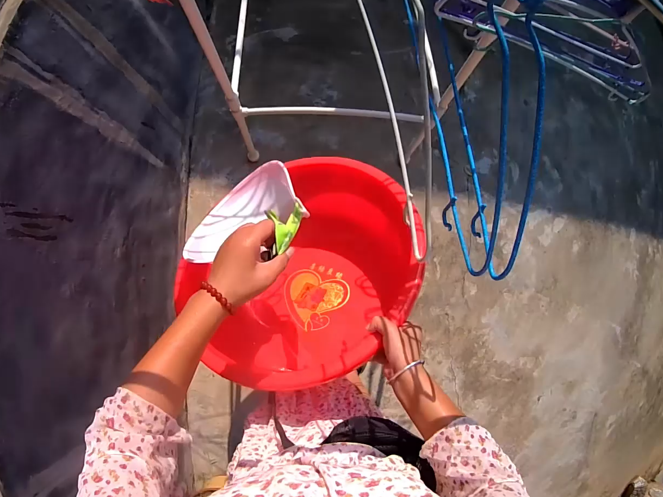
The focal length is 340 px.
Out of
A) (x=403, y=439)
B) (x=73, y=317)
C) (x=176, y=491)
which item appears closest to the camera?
(x=176, y=491)

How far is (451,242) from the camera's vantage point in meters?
1.433

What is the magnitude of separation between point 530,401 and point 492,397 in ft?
0.874

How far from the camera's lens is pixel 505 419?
1.417 meters

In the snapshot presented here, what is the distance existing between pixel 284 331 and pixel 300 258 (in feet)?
0.647

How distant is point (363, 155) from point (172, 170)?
779 millimetres

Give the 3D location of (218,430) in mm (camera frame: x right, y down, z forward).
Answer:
(-499, 841, 1323)

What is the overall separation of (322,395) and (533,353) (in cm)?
129.5

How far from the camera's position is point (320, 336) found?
0.739 metres

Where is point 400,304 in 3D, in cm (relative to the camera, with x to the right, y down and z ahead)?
(10.7, 8.4, 50.7)

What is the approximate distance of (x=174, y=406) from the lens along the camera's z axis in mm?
316

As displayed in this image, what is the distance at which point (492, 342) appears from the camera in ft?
4.628

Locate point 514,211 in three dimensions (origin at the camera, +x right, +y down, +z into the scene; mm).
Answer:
(902, -190, 1466)

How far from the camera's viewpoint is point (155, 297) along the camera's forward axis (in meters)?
1.021

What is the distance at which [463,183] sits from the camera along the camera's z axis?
145.2 centimetres

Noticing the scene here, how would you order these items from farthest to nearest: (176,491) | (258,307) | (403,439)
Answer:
(258,307), (403,439), (176,491)

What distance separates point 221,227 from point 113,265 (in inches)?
14.67

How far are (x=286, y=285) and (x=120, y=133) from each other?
60.5cm

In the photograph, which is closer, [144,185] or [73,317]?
[73,317]

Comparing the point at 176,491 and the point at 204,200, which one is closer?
the point at 176,491

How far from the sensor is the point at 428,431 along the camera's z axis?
0.382 meters

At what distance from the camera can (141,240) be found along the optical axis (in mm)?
888
